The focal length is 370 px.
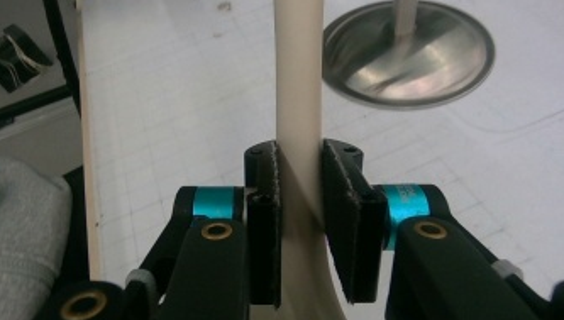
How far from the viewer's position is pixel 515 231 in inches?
8.59

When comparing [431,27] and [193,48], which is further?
[193,48]

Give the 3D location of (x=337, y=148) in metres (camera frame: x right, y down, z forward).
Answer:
(0.015, -0.003, 0.100)

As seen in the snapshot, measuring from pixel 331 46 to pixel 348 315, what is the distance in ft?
0.76

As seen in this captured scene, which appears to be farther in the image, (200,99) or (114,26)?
(114,26)

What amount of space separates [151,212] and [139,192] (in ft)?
0.08

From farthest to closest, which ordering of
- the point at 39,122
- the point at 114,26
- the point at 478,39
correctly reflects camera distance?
the point at 39,122 → the point at 114,26 → the point at 478,39

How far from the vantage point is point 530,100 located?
273mm

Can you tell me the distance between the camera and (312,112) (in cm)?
9.8

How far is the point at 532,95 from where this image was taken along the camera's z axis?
10.86 inches

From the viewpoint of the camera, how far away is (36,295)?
0.895ft

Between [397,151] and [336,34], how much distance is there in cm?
14.5

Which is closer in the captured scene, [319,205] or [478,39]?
[319,205]

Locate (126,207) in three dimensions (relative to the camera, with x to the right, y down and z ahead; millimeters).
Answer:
(-116, 35, 268)

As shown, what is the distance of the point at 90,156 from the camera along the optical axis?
0.31 meters

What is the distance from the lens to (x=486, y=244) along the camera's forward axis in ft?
0.71

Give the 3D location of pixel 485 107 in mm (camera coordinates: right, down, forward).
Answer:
(148, -38, 275)

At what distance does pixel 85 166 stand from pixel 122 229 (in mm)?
82

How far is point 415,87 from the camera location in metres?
0.29

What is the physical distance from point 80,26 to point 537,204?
0.51m

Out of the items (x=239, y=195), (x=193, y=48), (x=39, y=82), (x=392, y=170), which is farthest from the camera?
(x=39, y=82)

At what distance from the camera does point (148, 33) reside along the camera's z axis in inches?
16.22
